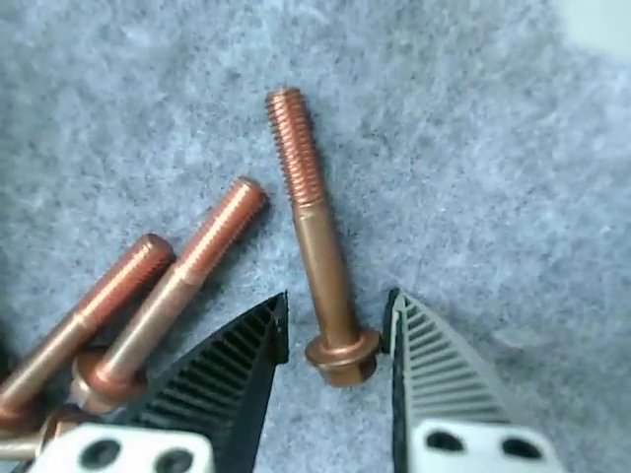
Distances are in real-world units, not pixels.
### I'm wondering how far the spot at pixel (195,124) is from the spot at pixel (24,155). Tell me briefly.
Best guess: 5.0cm.

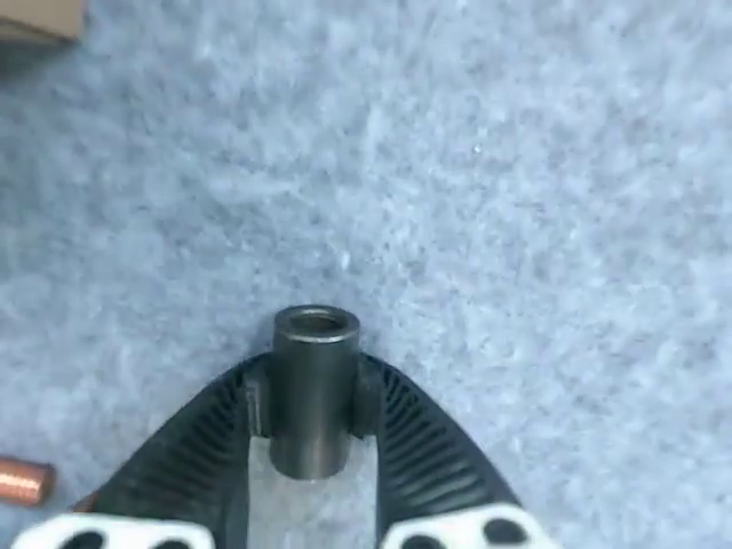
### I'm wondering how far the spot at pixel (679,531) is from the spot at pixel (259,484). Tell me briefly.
Best guess: 11.5cm.

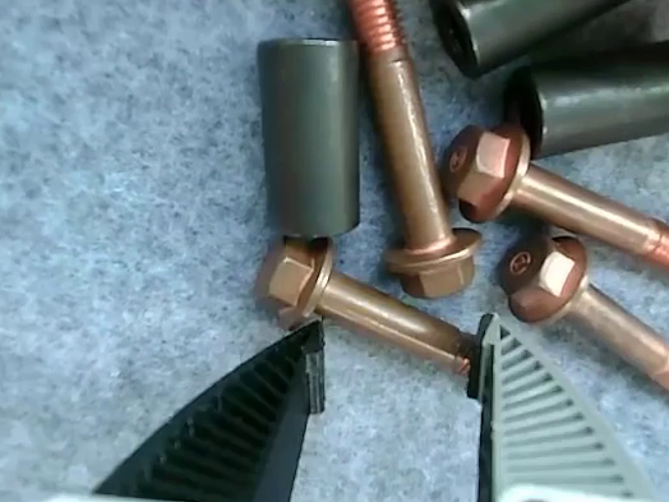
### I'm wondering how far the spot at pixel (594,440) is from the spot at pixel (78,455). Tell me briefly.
Best guess: 11.4cm.

